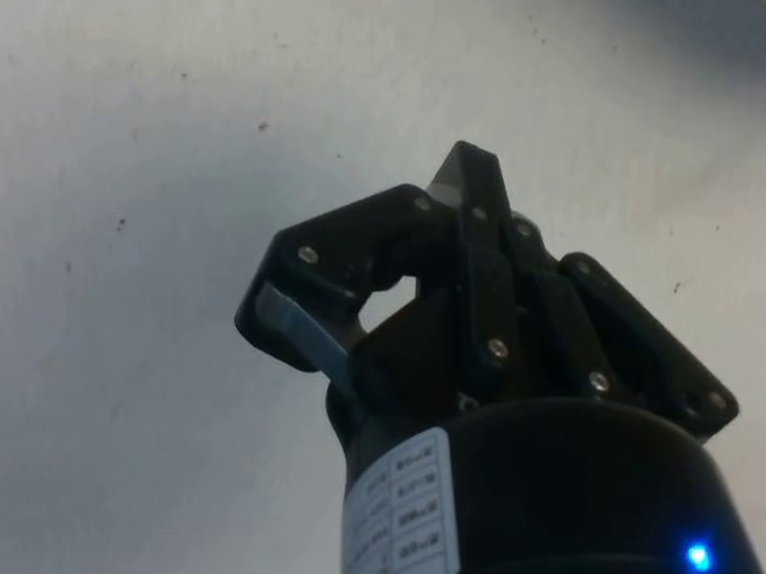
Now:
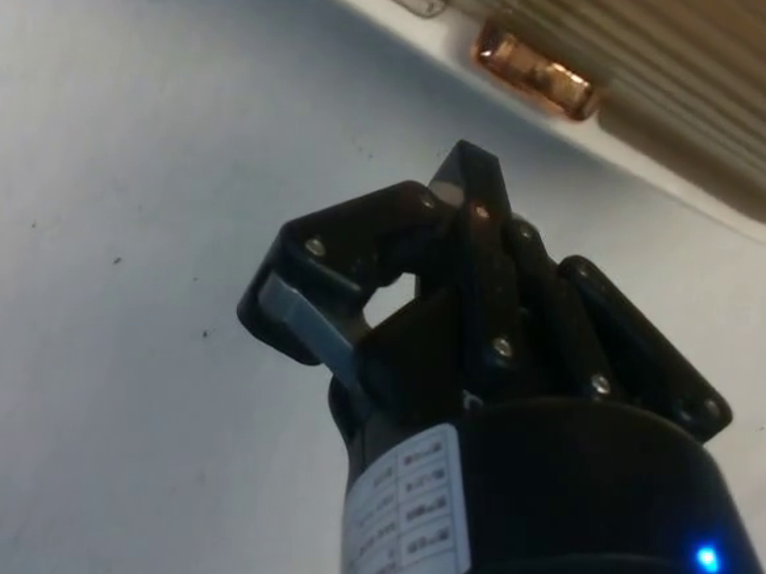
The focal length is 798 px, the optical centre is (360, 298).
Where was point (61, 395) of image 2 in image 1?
[183, 266]
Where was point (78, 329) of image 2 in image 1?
[210, 197]
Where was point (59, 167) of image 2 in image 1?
[219, 14]
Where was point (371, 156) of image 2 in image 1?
[545, 40]
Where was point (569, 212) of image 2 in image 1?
[737, 130]
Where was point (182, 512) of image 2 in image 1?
[284, 404]
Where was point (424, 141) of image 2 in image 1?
[604, 31]
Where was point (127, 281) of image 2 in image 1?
[268, 150]
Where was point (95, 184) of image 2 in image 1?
[253, 38]
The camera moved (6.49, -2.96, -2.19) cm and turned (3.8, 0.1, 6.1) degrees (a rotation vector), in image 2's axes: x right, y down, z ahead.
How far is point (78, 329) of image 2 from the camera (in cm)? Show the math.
Match in image 1: (210, 197)
Lens distortion: small
Corrected for the turn = (210, 197) rotated by (-3.8, -0.1, -6.1) degrees = (202, 267)
Disparity in x = 202 - 78 = 124 px
Pixels from centre = 202 - 360 = -158 px
Depth = (focal length * move right - pixels from centre * move ahead) / disparity = (798 * 6.49 - (-158) * (-2.19)) / 124 = (5179.02 - 346.02) / 124 = 4833 / 124 = 39.0 cm
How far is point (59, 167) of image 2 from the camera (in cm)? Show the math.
Match in image 1: (219, 14)
Lens distortion: small
Corrected for the turn = (219, 14) rotated by (-3.8, -0.1, -6.1) degrees = (194, 88)
Disparity in x = 194 - 59 = 135 px
Pixels from centre = 194 - 360 = -166 px
Depth = (focal length * move right - pixels from centre * move ahead) / disparity = (798 * 6.49 - (-166) * (-2.19)) / 135 = (5179.02 - 363.54) / 135 = 4815.48 / 135 = 35.7 cm
